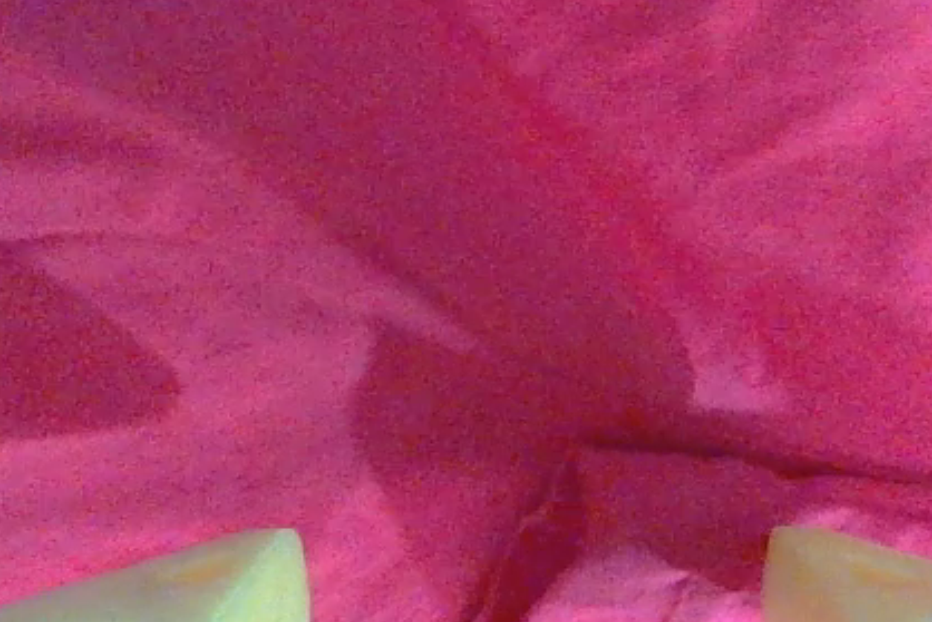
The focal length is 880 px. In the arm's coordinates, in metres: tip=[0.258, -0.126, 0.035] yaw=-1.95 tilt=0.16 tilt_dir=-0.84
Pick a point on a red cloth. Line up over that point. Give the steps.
Red cloth: pixel (527, 159)
Going straight down, the gripper lands at: (527, 521)
Error right in the image: about 0.000 m
Error up in the image: about 0.043 m
Image right, in the arm's axes = (cos(yaw), sin(yaw)) = (cos(-1.95), sin(-1.95)) = (-0.370, -0.929)
Image up, in the arm's axes = (-sin(yaw), cos(yaw)) = (0.929, -0.370)
Move = error right * image right + error up * image up = 0.000 * (-0.370, -0.929) + 0.043 * (0.929, -0.370) = (0.040, -0.016) m
Goal = tip + move = (0.258, -0.126) + (0.040, -0.016) = (0.298, -0.142) m
Distance to move = sqrt(0.040^2 + (-0.016)^2) = 0.043 m
Lined up before moving (within 0.02 m)? 0.043 >= 0.02, so no
